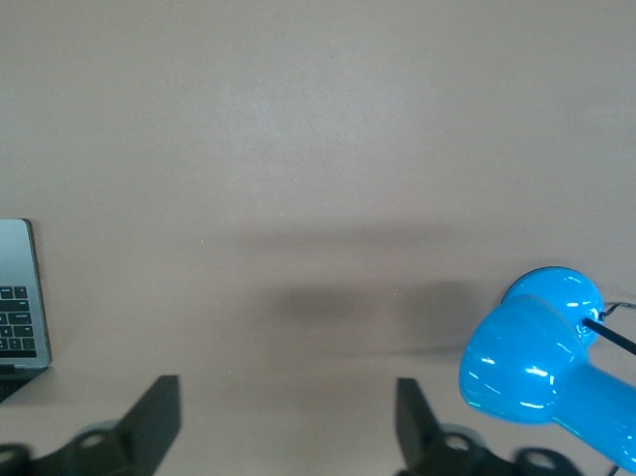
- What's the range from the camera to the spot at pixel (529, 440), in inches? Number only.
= 22.9
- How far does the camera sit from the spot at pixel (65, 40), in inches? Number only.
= 19.3
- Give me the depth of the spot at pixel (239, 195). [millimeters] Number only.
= 521
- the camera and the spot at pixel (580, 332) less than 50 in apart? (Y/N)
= Y
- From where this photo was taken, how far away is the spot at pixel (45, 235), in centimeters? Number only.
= 53.1
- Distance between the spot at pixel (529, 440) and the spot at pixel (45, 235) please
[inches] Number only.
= 29.3
